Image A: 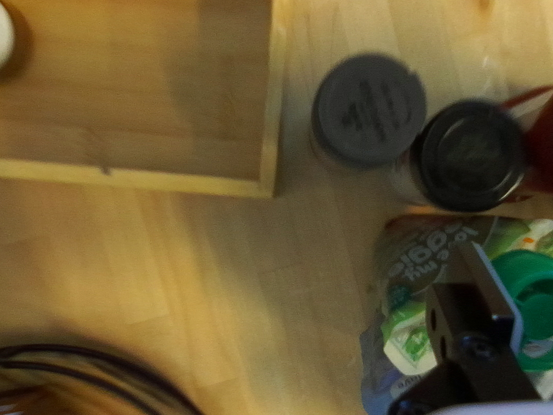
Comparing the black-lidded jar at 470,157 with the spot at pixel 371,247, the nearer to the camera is the black-lidded jar at 470,157.
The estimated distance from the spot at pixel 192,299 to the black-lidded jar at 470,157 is 189 millimeters.
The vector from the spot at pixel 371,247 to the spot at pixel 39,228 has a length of 195 millimeters.
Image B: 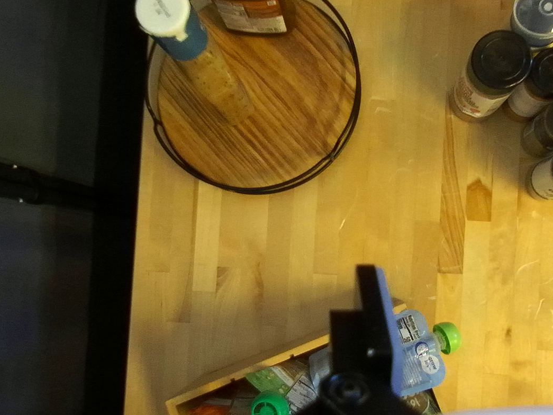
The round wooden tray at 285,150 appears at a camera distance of 631 millimeters.
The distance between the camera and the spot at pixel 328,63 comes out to 633 millimeters.
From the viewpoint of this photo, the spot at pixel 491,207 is 615 millimeters away.
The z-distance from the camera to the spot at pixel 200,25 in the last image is 469 millimeters.
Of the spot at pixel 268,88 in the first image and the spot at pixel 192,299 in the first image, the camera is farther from the spot at pixel 192,299 in the first image.
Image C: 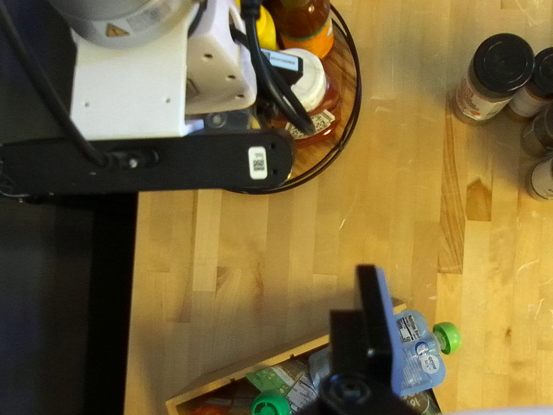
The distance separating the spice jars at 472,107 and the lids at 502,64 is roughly 73 millimeters.
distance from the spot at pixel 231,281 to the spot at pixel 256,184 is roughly 358 millimeters
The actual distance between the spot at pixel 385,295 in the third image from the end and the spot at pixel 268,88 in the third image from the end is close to 109 millimeters.
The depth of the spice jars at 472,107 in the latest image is 572 millimeters.
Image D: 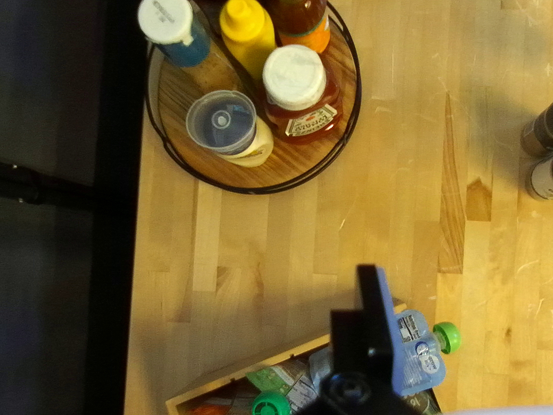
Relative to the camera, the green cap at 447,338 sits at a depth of 550 millimeters.
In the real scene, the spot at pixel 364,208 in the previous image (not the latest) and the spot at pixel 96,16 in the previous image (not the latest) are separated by 426 millimeters, point to point.
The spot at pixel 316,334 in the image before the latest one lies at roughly 631 millimeters from the camera.
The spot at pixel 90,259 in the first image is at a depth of 335 millimeters.
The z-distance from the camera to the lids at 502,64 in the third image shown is 504 millimeters.
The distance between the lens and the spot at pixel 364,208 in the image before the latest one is 636 millimeters.
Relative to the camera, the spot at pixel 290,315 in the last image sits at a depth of 637 millimeters.
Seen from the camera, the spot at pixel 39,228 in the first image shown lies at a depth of 335 millimeters.
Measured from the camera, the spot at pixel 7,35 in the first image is 297 millimeters away.
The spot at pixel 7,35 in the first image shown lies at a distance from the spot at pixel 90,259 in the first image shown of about 126 millimeters.
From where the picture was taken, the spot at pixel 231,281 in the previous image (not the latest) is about 651 millimeters away.
